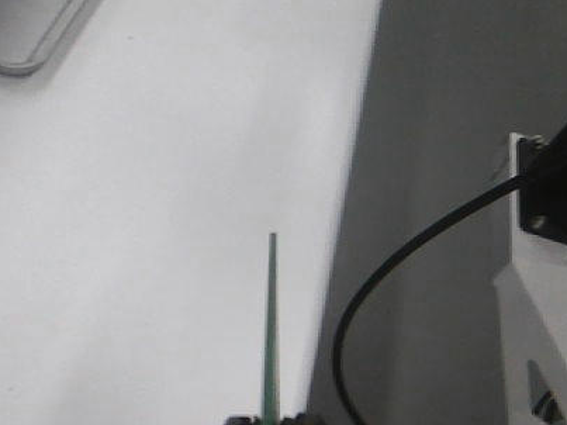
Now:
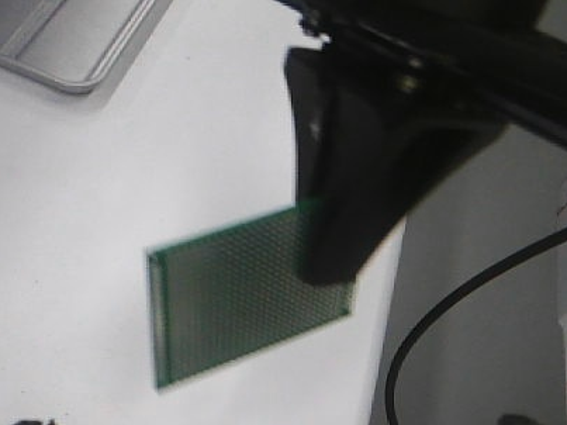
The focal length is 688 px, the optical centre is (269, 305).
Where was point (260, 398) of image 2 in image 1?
[206, 363]
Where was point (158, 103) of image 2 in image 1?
[100, 83]
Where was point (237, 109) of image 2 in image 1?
[178, 87]
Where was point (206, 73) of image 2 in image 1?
[147, 53]
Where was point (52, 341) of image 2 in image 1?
[1, 315]
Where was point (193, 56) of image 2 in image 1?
[134, 37]
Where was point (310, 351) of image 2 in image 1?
[253, 317]
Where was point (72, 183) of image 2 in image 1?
[16, 163]
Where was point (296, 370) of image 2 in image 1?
[240, 336]
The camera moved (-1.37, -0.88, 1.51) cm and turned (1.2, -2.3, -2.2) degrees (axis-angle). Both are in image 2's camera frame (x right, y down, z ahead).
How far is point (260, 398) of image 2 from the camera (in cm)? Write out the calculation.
Match in image 1: (206, 363)
Lens distortion: small
With the camera's turn undone = (206, 363) rotated by (-1.2, 2.3, 2.2) degrees = (231, 375)
Parallax in x = 231 - 260 = -29 px
Pixels from centre = 231 - 269 = -38 px
Depth = (focal length × move right - pixels from centre × move ahead) / parallax = (688 × (-1.37) - (-38) × 1.51) / (-29) = (-942.56 - (-57.38)) / (-29) = -885.18 / (-29) = 30.5 cm
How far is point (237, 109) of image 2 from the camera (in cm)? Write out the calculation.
Match in image 1: (178, 87)
Lens distortion: small
With the camera's turn undone = (178, 87) rotated by (-1.2, 2.3, 2.2) degrees = (215, 101)
Parallax in x = 215 - 237 = -22 px
Pixels from centre = 215 - 269 = -54 px
Depth = (focal length × move right - pixels from centre × move ahead) / parallax = (688 × (-1.37) - (-54) × 1.51) / (-22) = (-942.56 - (-81.54)) / (-22) = -861.02 / (-22) = 39.1 cm
